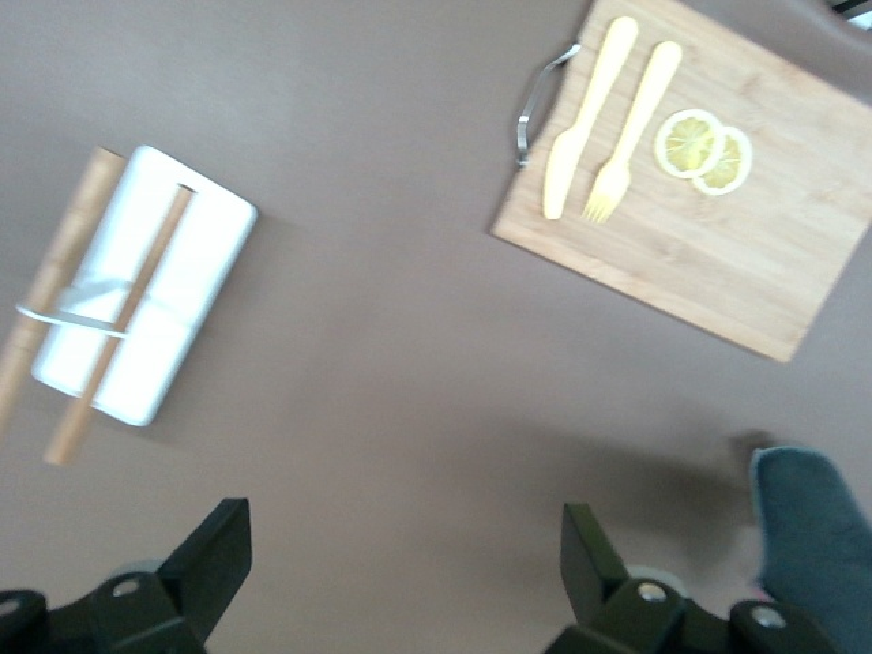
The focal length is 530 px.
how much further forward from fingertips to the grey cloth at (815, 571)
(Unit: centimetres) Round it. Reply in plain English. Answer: Along the tool axis, the grey cloth at (815, 571) sits beyond the tool tip by 24 cm.
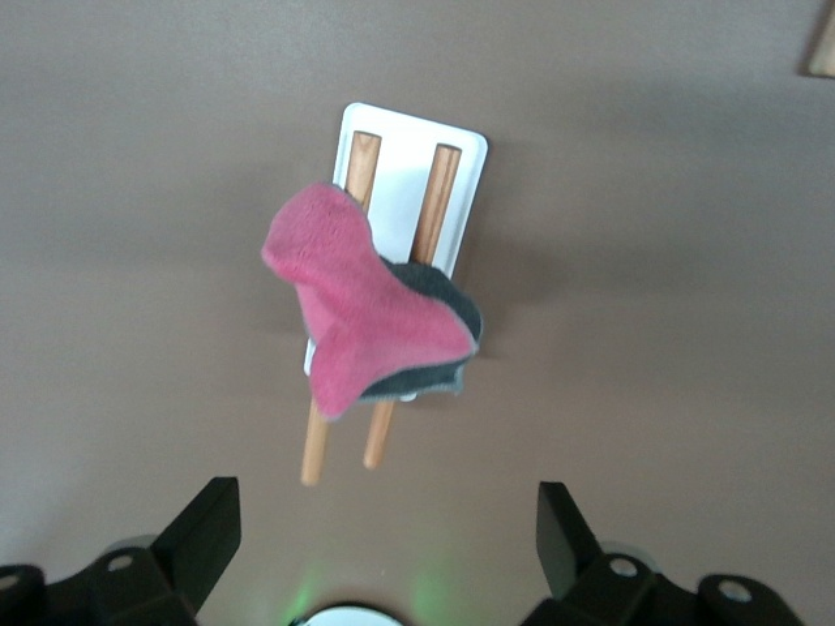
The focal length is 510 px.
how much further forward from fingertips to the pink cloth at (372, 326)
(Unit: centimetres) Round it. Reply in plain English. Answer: Along the tool axis, the pink cloth at (372, 326) sits beyond the tool tip by 10 cm.
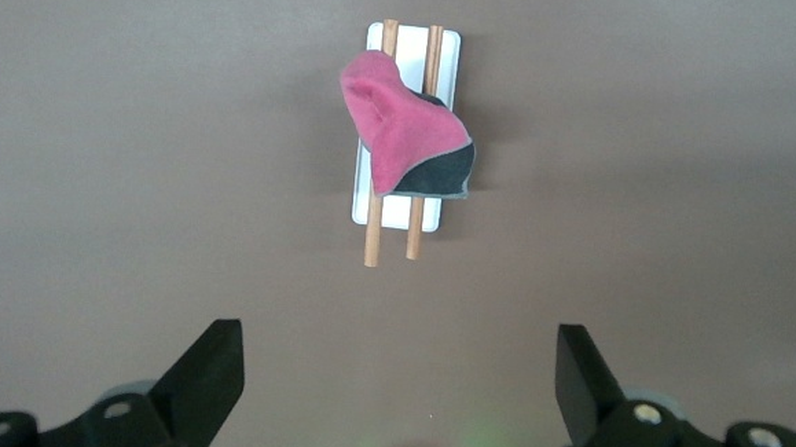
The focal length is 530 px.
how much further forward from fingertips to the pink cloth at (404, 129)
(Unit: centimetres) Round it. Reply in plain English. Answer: Along the tool axis, the pink cloth at (404, 129) sits beyond the tool tip by 31 cm.
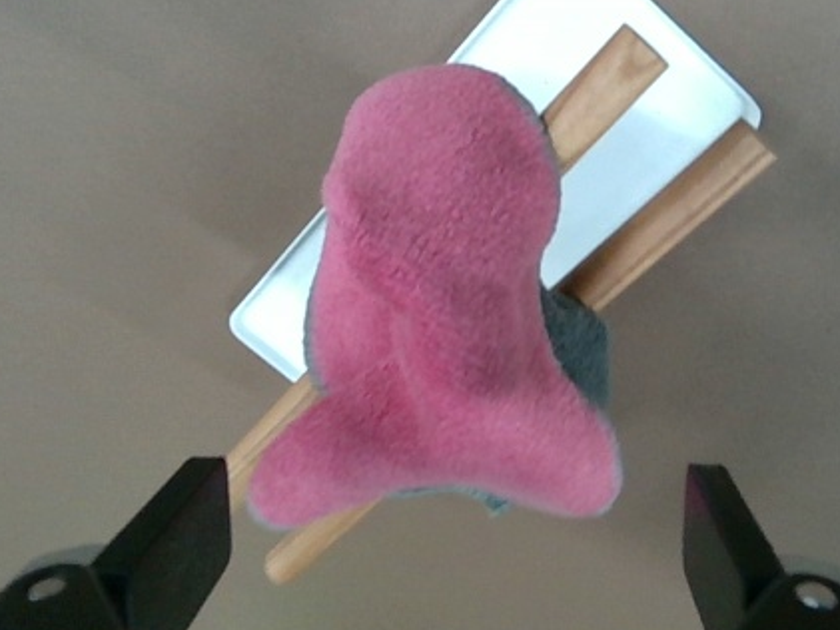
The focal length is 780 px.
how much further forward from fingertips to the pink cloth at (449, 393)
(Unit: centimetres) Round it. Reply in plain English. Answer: Along the tool axis, the pink cloth at (449, 393) sits beyond the tool tip by 1 cm.
